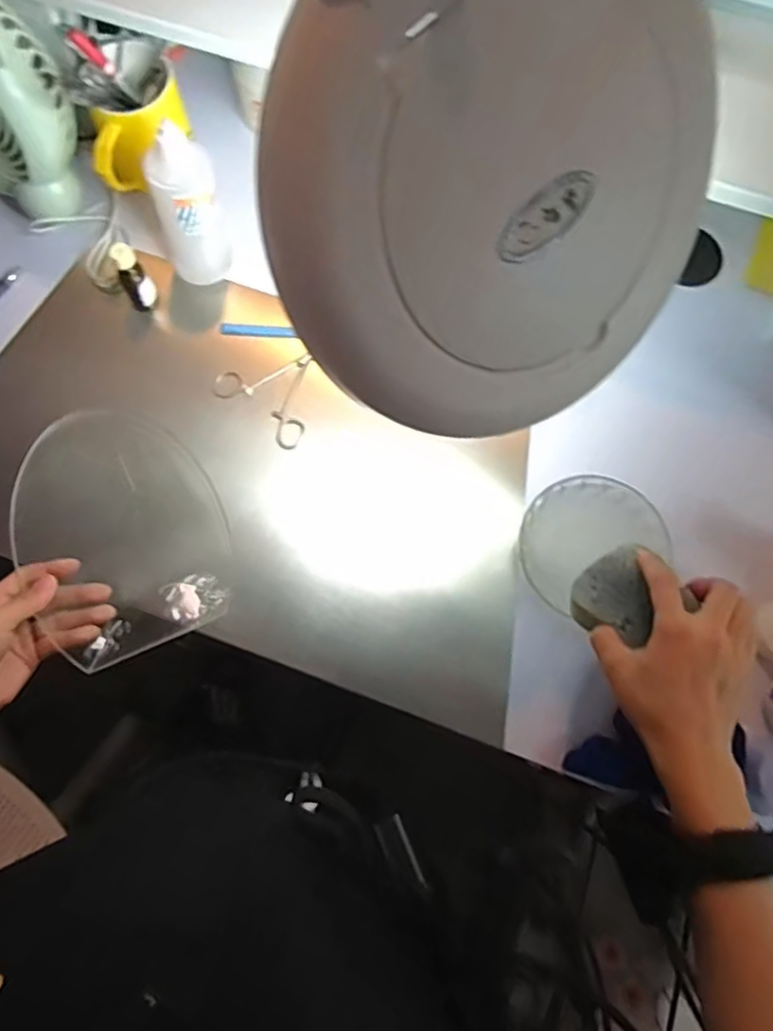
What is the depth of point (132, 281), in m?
0.59
